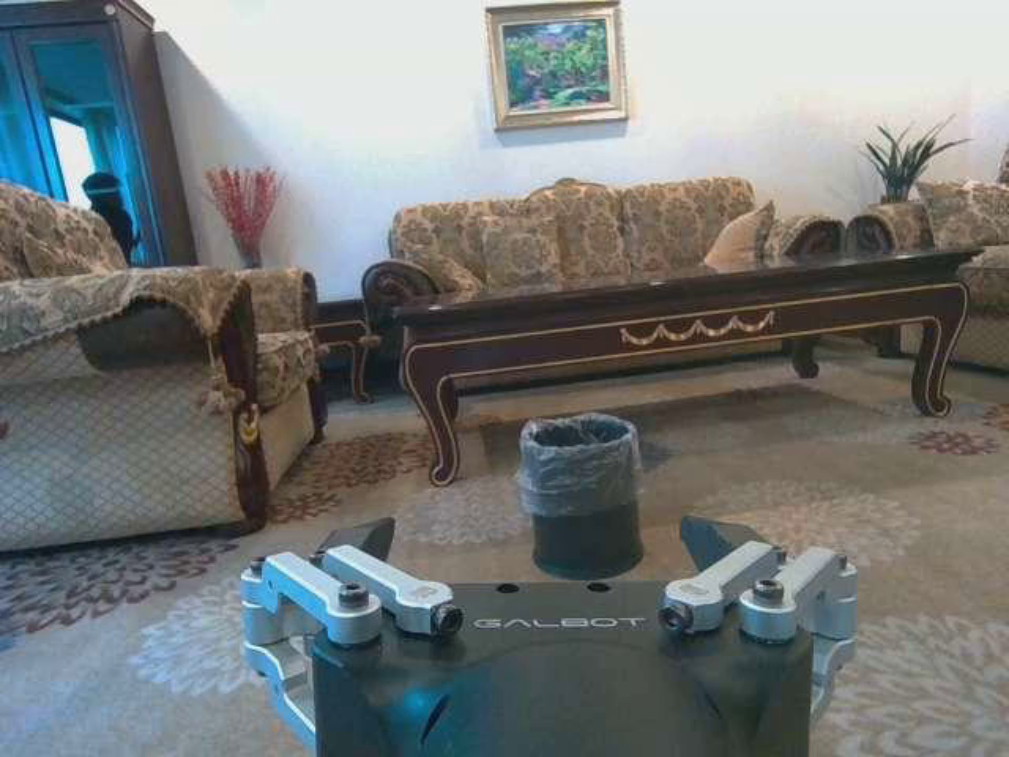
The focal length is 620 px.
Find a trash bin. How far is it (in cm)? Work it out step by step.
Position in the image: (579, 464)
Edges: (521, 499), (636, 495)
Span in pixels = sqrt((636 - 521)^2 + (499 - 495)^2) = 115 px
True span: about 21.9 cm
Distance from the camera = focal length * true span / span in pixels = 620 * 21.9 / 115 = 118.1 cm
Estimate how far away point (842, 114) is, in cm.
378.0
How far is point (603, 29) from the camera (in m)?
3.543
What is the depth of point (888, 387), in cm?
232.5
